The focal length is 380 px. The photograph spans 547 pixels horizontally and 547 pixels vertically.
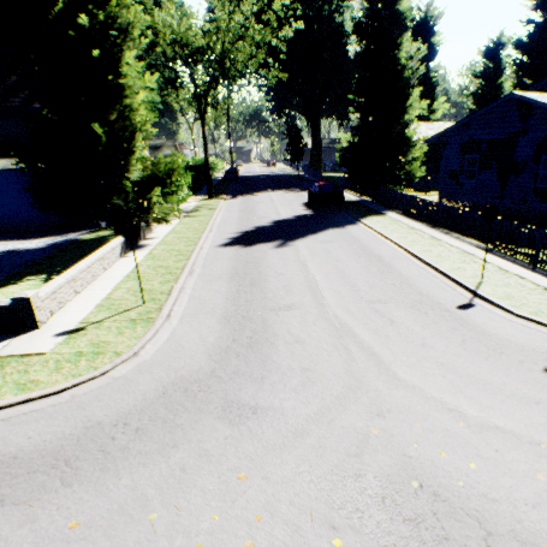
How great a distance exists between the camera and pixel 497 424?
551cm

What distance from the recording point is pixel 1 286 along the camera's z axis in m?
13.9

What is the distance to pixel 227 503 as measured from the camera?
4614mm

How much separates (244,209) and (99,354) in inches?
875

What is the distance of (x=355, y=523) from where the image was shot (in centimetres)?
418

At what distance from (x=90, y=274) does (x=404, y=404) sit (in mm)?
11128

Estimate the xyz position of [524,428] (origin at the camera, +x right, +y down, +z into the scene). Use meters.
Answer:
(3.86, 2.38, 5.39)

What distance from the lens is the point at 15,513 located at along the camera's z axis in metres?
4.77

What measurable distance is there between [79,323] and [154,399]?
4.41 m

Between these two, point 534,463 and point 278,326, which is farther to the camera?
point 278,326

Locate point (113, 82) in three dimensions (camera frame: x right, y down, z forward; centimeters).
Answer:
(-630, -756, 1683)

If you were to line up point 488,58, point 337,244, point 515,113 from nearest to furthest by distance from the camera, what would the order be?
point 337,244 → point 515,113 → point 488,58

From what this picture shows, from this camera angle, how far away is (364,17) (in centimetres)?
2798

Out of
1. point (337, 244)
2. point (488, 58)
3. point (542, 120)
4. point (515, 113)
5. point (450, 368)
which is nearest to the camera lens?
point (450, 368)

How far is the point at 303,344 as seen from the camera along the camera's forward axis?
849 centimetres

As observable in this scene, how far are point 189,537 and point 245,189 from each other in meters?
43.5

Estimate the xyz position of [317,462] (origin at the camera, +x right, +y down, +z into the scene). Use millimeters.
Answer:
(630, 2645, 5121)

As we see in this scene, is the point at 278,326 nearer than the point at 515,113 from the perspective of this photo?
Yes

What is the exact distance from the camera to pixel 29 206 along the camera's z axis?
2379cm

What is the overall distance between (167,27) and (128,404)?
32979 mm

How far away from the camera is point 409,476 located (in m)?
4.74

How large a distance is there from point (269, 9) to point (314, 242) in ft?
159
